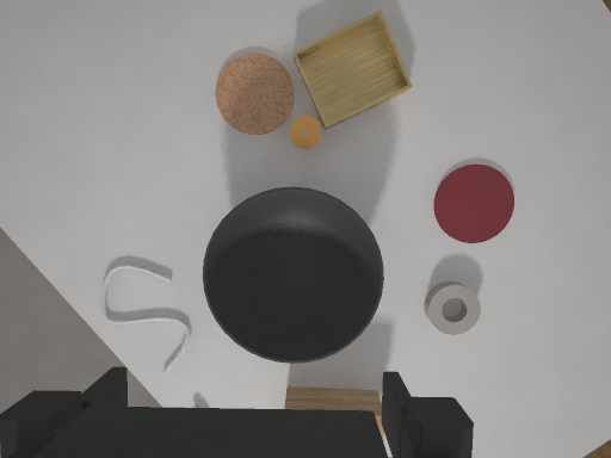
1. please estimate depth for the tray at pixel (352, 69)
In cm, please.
About 45.8 centimeters
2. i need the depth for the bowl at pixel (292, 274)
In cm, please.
About 49.2 centimeters
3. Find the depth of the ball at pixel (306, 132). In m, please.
About 0.433 meters
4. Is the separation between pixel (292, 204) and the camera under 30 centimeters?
No
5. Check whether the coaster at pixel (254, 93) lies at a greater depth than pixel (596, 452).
No
